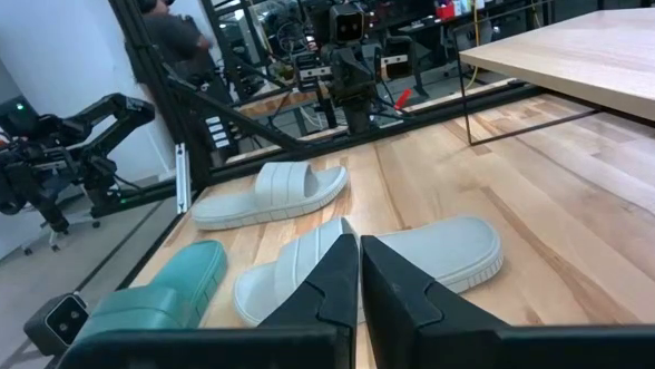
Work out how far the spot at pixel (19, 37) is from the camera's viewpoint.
approximately 146.9 inches
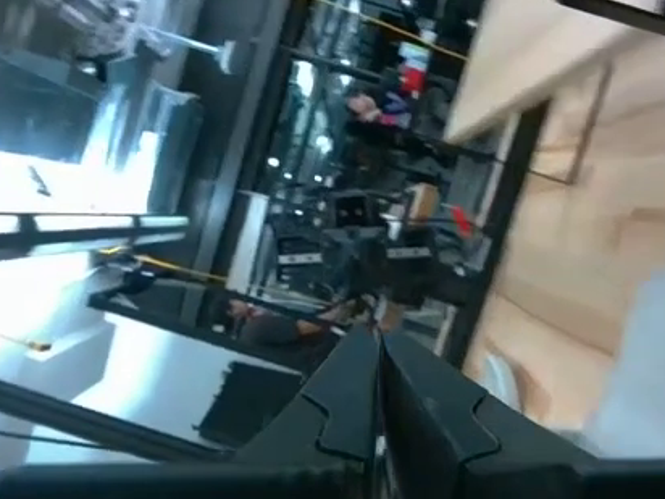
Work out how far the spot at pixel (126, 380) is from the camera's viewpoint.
approximately 171.0 inches
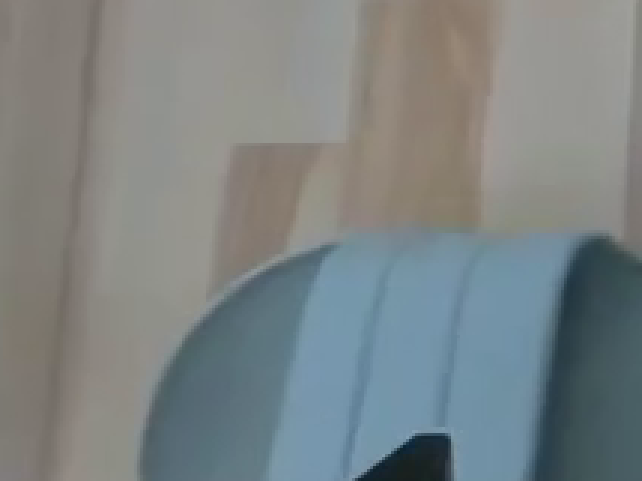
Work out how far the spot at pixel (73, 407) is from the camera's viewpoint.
approximately 13.4 inches
